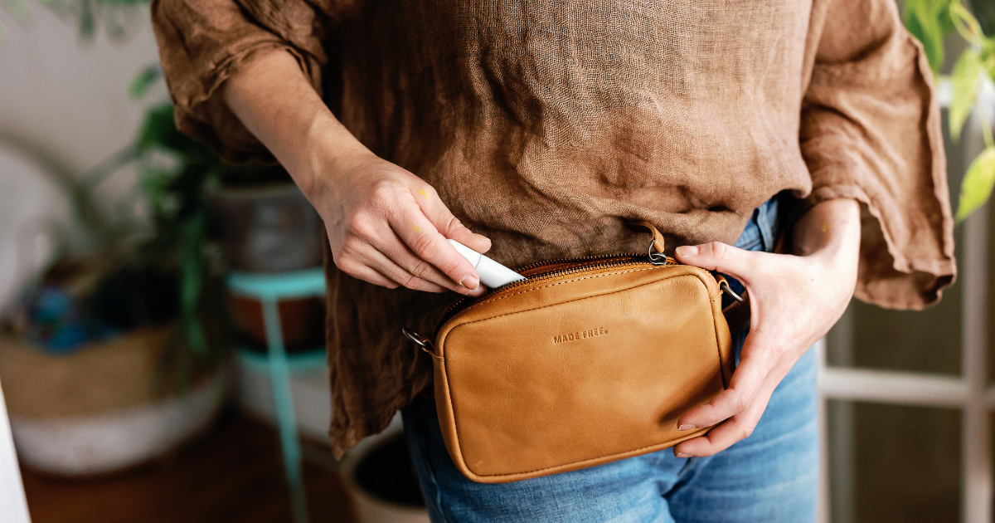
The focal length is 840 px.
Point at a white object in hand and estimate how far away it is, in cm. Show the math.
Pixel: (487, 267)
Endpoints: (448, 241), (516, 281)
Size in pixels = √((516 - 448)² + (281 - 241)²) = 79 px
Physical size ≈ 4.7 cm
Distance = focal length · physical size / size in pixels = 840 · 4.7 / 79 = 50.0 cm
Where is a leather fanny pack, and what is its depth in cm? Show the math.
Pixel: (578, 363)
Endpoints: (438, 410), (736, 297)
Size in pixels = √((736 - 438)² + (410 - 297)²) = 319 px
Physical size ≈ 19.3 cm
Distance = focal length · physical size / size in pixels = 840 · 19.3 / 319 = 50.8 cm
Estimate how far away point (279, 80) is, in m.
0.54
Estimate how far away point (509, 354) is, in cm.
49.6
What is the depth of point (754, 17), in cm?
53.3
